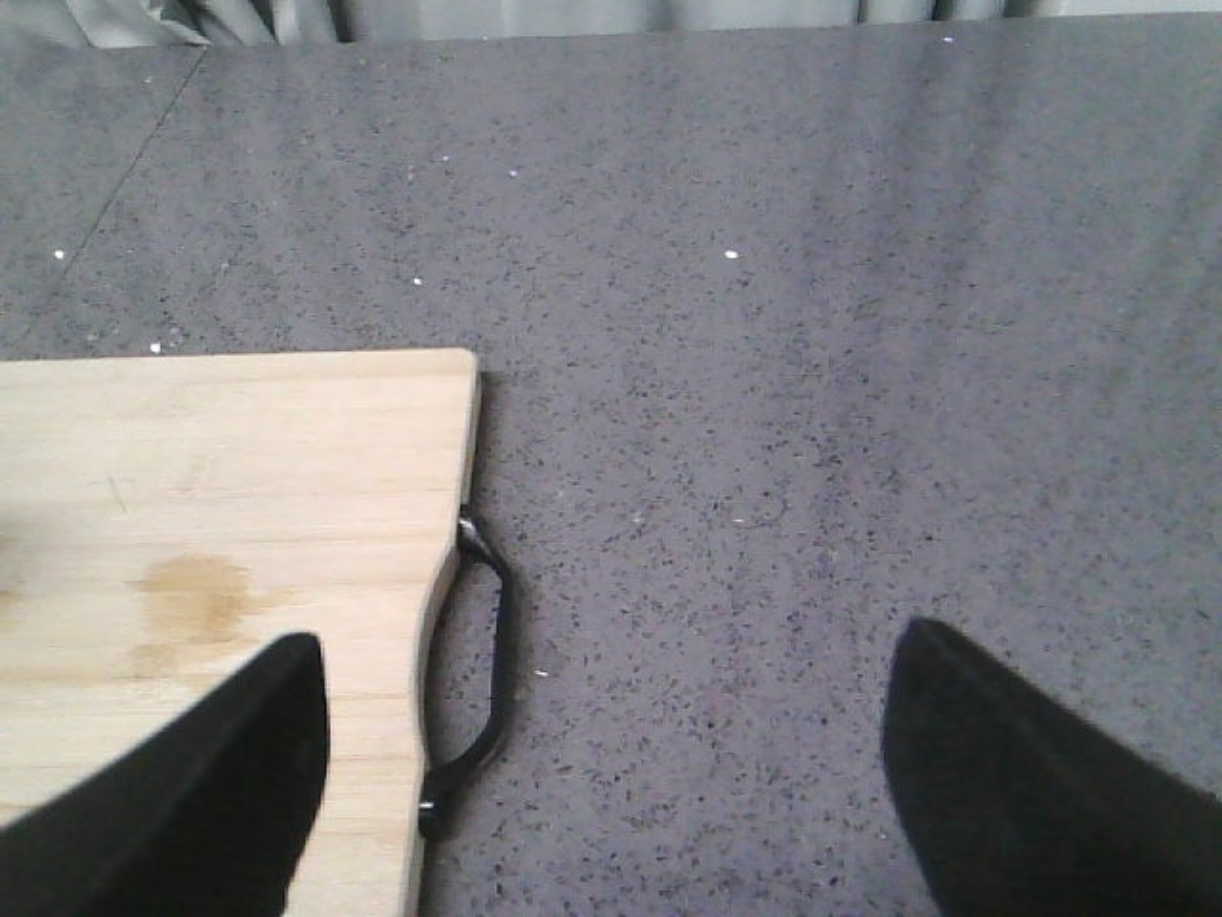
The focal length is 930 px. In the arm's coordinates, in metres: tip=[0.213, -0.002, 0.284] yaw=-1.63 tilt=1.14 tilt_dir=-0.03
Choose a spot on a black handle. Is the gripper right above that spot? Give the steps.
Black handle: pixel (443, 778)
Where the gripper would land: below the image
Offset right in the image ≈ -0.062 m
Offset up in the image ≈ 0.063 m
Image right, in the arm's axes = (cos(yaw), sin(yaw)) = (cos(-1.63), sin(-1.63)) = (-0.059, -0.998)
Image up, in the arm's axes = (-sin(yaw), cos(yaw)) = (0.998, -0.059)
Move = offset right × image right + offset up × image up = -0.062 × (-0.059, -0.998) + 0.063 × (0.998, -0.059) = (0.067, 0.058) m
Target = tip + move = (0.213, -0.002) + (0.067, 0.058) = (0.280, 0.056) m
Length of the move = √(0.067² + 0.058²) = 0.089 m
Lined up (within 0.02 m)? 0.089 ≥ 0.02, so no
